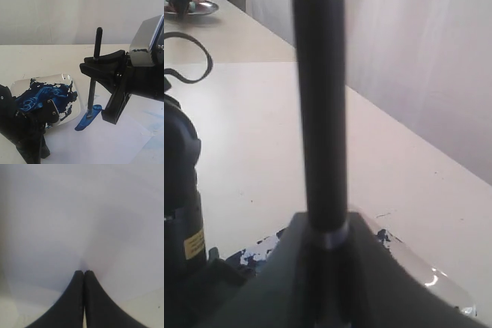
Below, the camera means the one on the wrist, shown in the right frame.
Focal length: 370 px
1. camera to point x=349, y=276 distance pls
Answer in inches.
About 3.8 inches
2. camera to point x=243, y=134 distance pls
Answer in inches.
About 30.4 inches
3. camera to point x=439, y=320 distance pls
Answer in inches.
About 2.6 inches
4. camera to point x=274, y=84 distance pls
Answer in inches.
About 42.2 inches
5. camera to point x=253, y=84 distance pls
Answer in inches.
About 41.0 inches
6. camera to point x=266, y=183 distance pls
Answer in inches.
About 25.0 inches
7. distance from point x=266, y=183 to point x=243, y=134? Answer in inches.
About 7.2 inches
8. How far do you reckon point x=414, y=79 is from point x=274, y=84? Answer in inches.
About 15.7 inches
